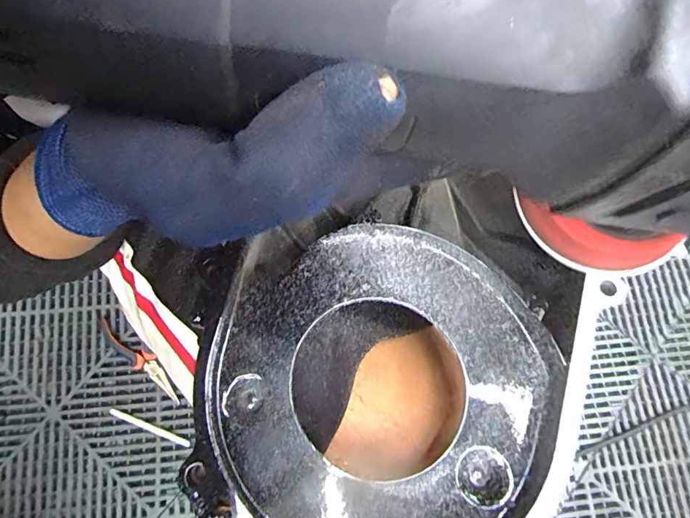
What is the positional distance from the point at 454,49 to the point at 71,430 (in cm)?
66.9

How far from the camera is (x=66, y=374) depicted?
59.2 centimetres

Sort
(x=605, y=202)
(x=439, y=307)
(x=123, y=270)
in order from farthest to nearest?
(x=123, y=270)
(x=439, y=307)
(x=605, y=202)

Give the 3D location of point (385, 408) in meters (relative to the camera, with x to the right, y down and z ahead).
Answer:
(0.018, 0.068, 0.211)

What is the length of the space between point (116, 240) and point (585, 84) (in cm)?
26.0

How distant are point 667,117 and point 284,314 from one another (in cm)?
14.0

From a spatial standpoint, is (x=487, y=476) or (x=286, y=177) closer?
(x=286, y=177)

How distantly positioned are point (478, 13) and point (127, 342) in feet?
2.066

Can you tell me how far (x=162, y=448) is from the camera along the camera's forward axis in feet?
1.928

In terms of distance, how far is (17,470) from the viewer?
1.813 feet

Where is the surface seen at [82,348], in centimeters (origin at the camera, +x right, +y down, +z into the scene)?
(-36.4, 12.4, 60.4)

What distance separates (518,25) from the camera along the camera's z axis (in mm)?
98

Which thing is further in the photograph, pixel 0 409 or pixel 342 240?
pixel 0 409

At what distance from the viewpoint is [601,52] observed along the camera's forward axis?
0.317 ft

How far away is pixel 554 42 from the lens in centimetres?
9.8

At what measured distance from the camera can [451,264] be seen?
0.207m

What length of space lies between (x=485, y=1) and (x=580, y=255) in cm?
12.6

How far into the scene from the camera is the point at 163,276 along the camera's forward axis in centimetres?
24.8

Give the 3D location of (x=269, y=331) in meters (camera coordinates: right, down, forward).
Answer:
(-0.032, 0.030, 0.188)

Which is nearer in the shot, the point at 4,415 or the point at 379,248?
the point at 379,248

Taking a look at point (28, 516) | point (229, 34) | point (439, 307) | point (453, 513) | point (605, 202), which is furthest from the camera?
point (28, 516)

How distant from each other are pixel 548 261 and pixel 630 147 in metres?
0.123

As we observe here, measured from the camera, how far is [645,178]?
0.109m
